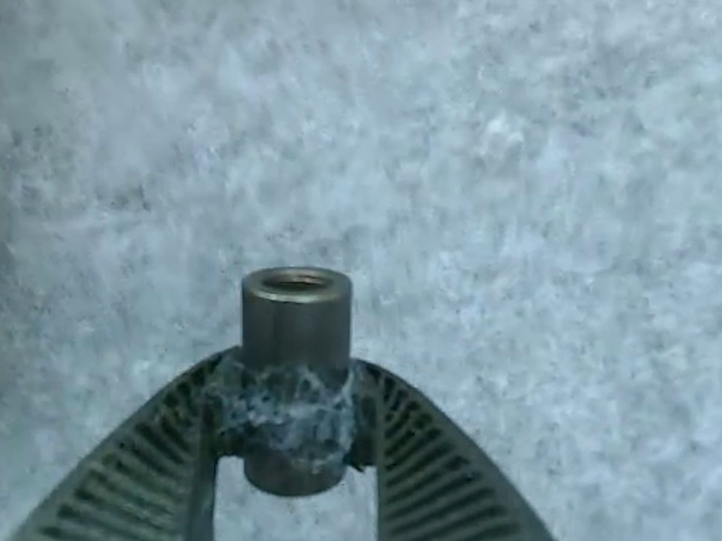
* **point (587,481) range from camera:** 6.0 inches
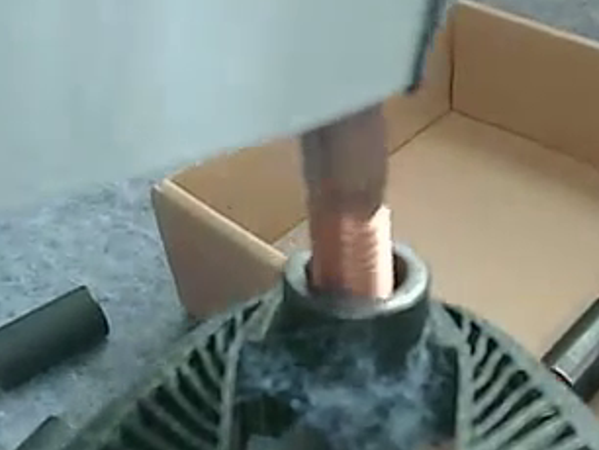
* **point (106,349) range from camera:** 11.4 inches
